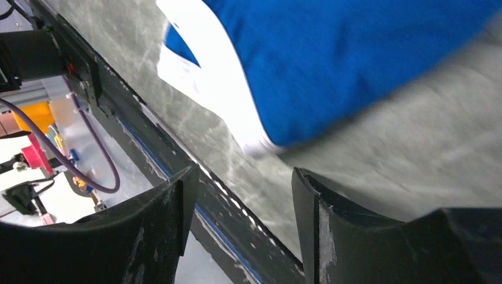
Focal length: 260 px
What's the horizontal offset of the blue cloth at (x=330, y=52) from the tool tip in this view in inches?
1.3 right
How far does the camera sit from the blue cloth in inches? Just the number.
3.6
